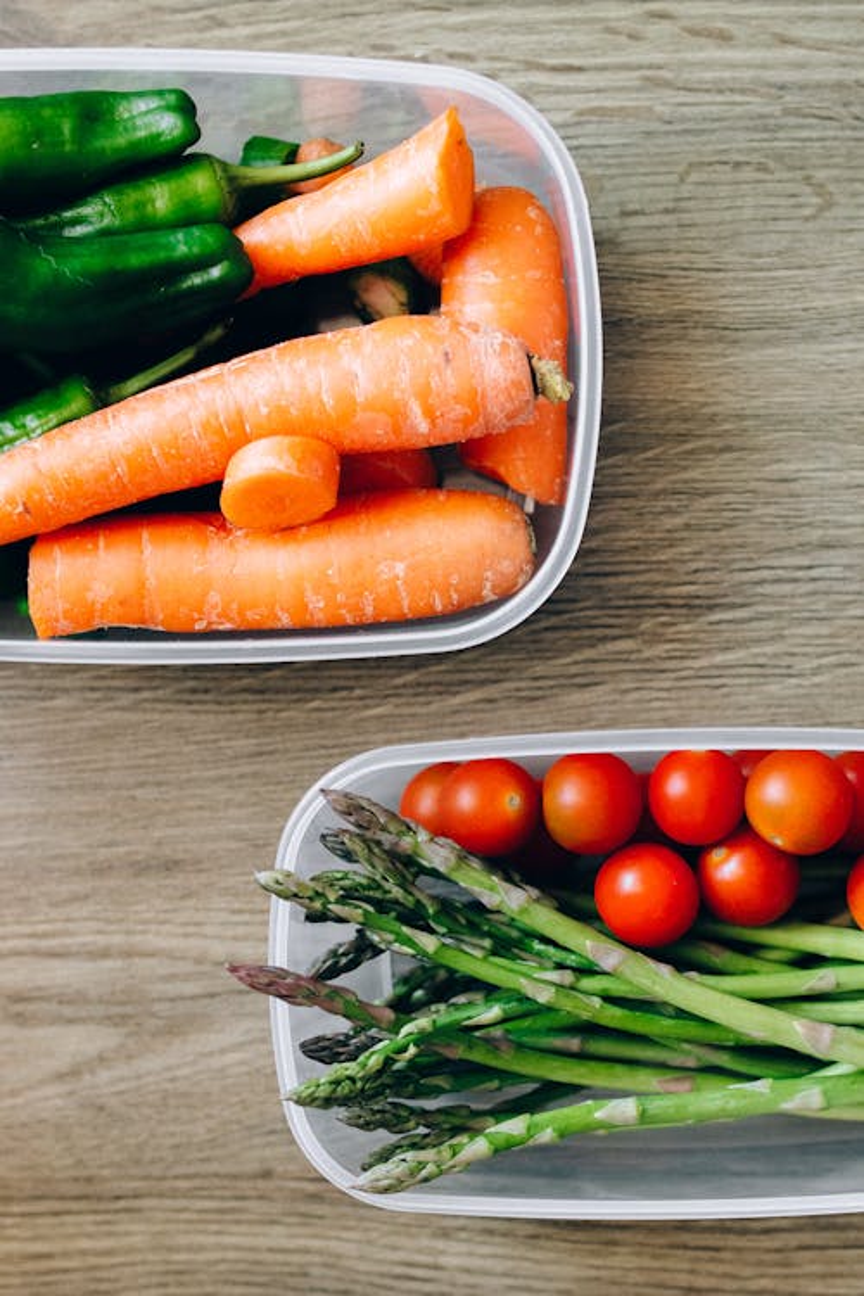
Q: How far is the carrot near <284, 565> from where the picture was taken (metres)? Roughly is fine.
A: 0.52 m
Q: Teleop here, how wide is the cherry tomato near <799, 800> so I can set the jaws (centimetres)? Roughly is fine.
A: 3 cm
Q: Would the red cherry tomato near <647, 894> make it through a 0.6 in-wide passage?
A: no
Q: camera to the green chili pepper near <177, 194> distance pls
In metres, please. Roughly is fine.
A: 0.51 m
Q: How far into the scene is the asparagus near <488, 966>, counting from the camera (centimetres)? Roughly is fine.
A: 50 cm
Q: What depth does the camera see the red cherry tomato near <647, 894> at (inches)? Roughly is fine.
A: 20 in
